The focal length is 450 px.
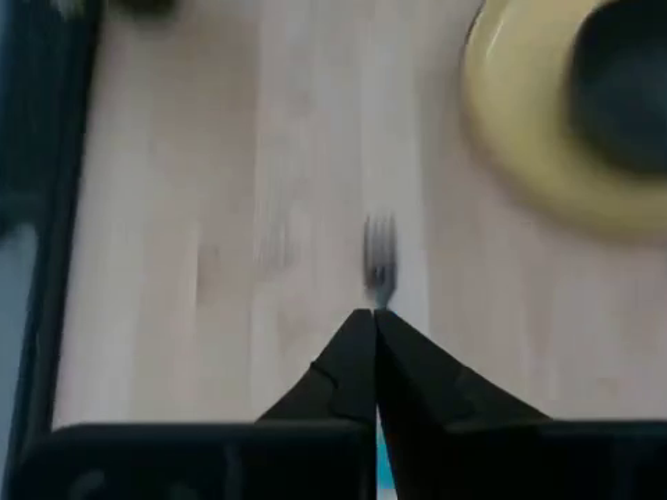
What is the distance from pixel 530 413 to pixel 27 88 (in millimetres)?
512

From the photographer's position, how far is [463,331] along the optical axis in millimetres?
344

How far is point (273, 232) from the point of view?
1.225 feet

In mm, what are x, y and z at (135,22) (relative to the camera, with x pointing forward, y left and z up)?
(430, 190, 217)

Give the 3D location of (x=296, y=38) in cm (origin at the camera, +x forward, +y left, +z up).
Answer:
(41.2, 3.4, 19.4)

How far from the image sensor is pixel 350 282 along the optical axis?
1.178ft

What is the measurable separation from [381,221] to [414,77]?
0.441 ft

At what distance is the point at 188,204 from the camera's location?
384mm

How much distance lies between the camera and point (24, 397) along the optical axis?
350 millimetres

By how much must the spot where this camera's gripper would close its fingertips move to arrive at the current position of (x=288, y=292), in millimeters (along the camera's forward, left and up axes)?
(252, 47, -14)

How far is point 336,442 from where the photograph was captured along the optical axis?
0.035 meters

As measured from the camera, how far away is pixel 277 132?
0.393 meters

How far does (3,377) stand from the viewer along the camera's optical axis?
35.8 cm

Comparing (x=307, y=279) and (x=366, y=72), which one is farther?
(x=366, y=72)

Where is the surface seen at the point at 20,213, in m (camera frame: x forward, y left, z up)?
(0.390, 0.274, 0.032)

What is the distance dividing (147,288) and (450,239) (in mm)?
251

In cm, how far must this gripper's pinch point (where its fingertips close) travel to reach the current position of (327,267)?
25.5

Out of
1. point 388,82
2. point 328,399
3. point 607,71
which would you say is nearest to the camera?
point 328,399

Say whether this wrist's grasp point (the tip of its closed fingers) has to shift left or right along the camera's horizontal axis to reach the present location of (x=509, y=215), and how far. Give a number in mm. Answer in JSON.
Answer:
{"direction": "right", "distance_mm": 131}

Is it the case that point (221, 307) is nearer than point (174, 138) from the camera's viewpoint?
Yes

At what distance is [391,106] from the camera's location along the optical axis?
0.390 meters

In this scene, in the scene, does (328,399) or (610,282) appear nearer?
(328,399)

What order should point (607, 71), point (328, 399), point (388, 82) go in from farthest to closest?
point (388, 82)
point (607, 71)
point (328, 399)

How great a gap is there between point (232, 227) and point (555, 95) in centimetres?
28.9

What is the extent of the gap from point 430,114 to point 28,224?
0.356 m

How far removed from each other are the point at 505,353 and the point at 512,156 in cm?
15.2

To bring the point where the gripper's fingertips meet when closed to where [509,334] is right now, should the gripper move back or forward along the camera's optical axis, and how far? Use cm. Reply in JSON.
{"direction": "forward", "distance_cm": 23.1}
